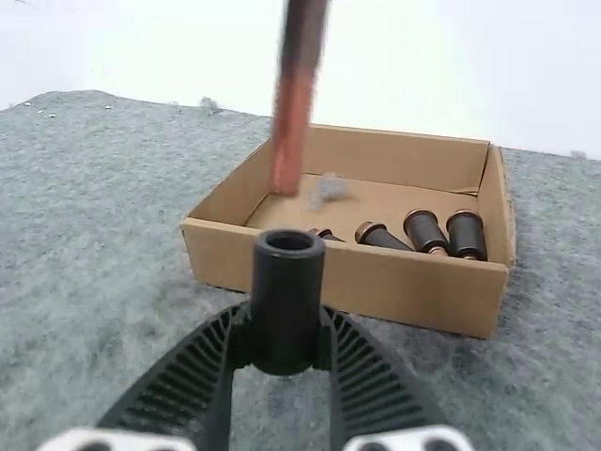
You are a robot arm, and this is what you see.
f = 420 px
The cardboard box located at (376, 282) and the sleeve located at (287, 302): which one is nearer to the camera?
sleeve
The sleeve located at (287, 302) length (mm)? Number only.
39
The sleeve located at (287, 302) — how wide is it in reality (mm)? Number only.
18
